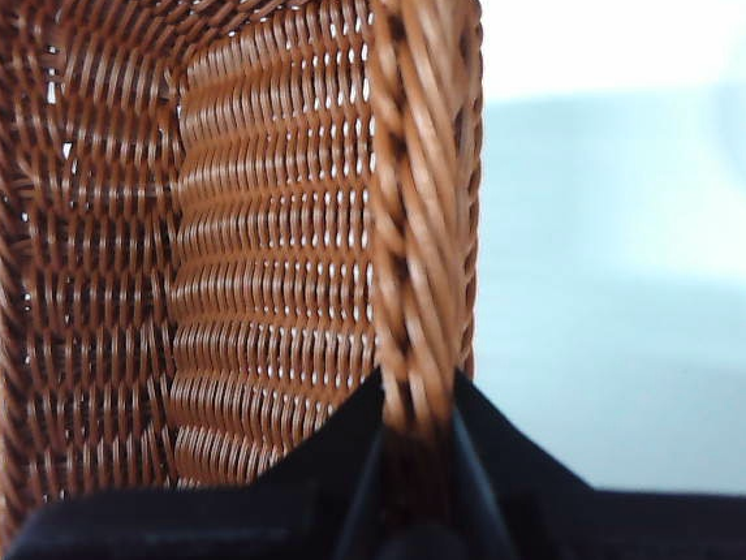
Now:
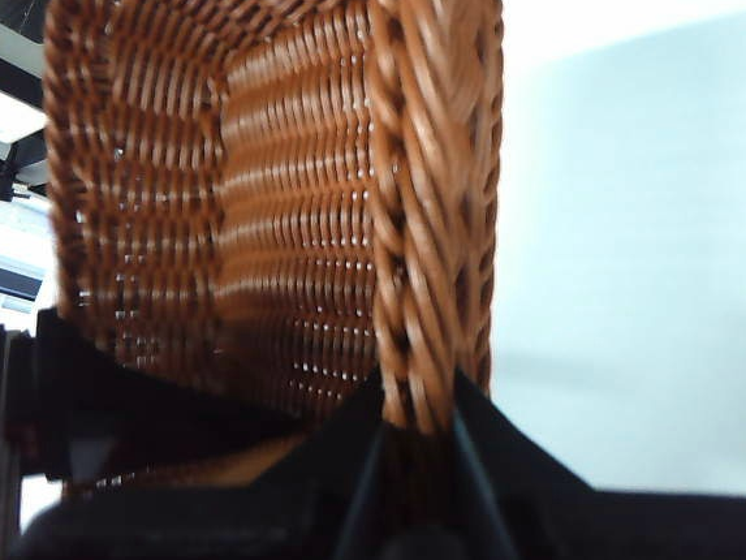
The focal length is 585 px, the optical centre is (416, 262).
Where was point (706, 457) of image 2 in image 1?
hidden
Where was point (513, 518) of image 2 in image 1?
on the gripper
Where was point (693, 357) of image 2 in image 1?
hidden
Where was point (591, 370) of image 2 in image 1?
hidden
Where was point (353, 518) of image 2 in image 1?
on the gripper
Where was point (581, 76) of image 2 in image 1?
hidden
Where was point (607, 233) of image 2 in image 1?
hidden
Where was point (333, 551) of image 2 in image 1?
on the gripper
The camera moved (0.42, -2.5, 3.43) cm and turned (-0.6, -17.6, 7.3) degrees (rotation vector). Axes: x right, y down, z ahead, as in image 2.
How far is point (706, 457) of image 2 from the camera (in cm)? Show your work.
Match in image 1: hidden, so can't triangulate
Depth ≈ 27.1 cm
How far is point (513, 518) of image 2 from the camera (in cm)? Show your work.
Match in image 1: it moves with the camera, so can't triangulate
Depth ≈ 6.7 cm
